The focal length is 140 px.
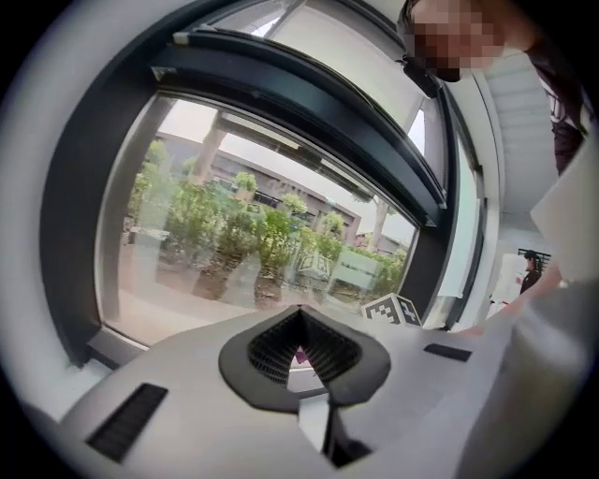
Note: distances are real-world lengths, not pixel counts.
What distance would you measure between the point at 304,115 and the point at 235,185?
0.172 meters

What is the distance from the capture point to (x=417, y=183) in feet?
0.917

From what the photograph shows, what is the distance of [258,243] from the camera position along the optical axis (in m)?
0.271

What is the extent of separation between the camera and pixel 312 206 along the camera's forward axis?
296 millimetres

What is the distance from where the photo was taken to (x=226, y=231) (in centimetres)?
24.8

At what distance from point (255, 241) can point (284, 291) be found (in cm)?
12.6

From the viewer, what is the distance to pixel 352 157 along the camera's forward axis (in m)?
0.250

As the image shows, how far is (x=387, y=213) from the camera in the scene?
36.8 centimetres

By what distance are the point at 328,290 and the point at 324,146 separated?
325 millimetres

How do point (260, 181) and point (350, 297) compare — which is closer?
point (260, 181)

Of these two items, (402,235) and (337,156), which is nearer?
(337,156)

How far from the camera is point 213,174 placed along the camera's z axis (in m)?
0.226

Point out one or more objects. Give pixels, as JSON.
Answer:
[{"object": "window glass", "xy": [214, 235]}]

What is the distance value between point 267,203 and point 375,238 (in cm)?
30.3

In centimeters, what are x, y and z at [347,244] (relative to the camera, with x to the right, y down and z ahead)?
(12.1, 1.6, 34.0)

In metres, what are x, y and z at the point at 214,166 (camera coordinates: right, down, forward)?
(-0.156, -0.134, 0.224)

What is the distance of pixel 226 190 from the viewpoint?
0.238m

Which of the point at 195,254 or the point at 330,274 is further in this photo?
the point at 330,274
